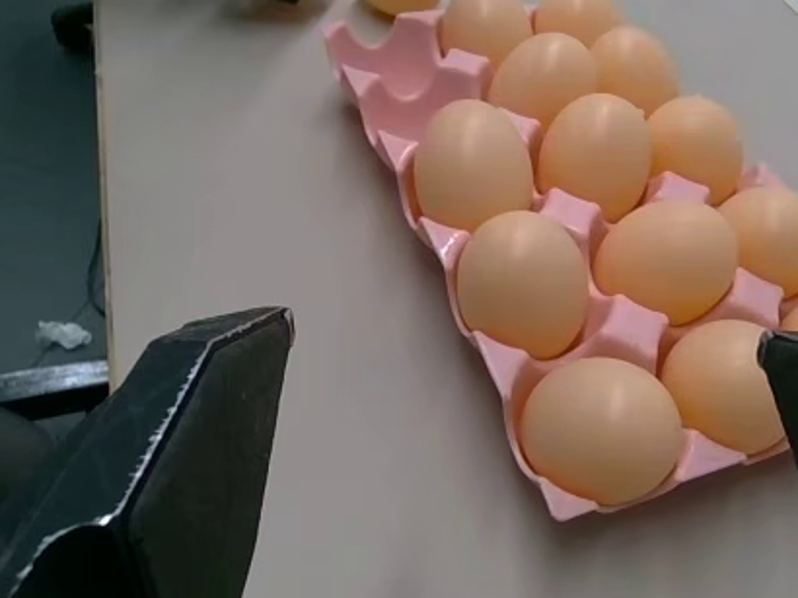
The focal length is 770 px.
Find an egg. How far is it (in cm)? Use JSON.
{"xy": [600, 423], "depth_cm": 19.3}
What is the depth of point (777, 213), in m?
0.248
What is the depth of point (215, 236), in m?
0.271
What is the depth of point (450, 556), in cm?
20.5
